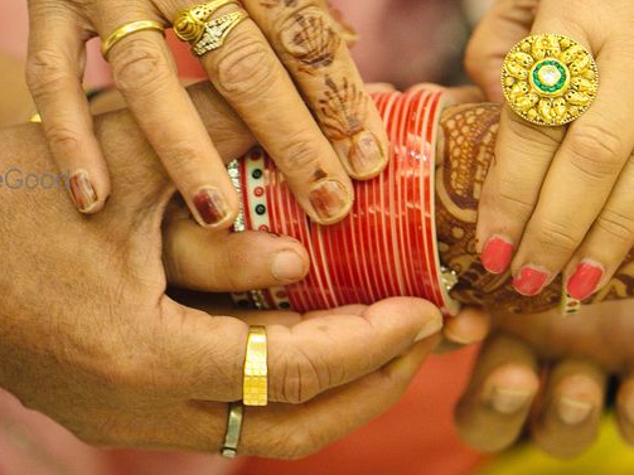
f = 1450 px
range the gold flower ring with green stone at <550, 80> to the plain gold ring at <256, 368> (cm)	12.5
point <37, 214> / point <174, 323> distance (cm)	5.7
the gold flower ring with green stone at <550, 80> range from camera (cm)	43.3
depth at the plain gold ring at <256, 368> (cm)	44.3
